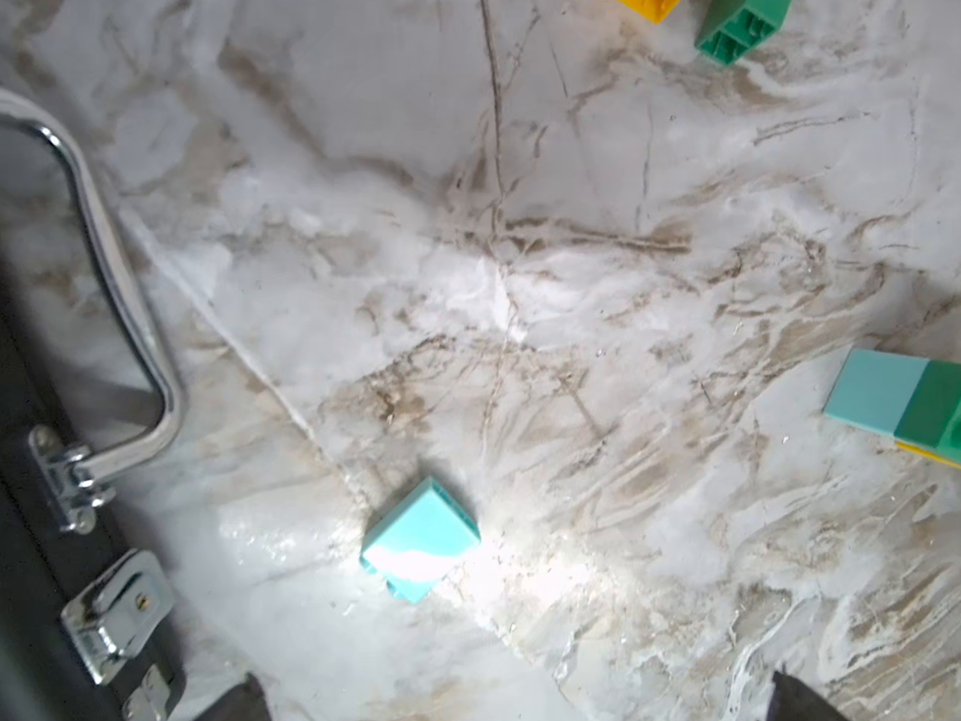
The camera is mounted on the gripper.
When listing objects in order starting from the image's left edge, does the chrome handle come after or before the gripper?
before
If the chrome handle is going to bump into the light blue brick near column 421, row 536 by moving sideways, it has to move which way in the picture, right or left?
right
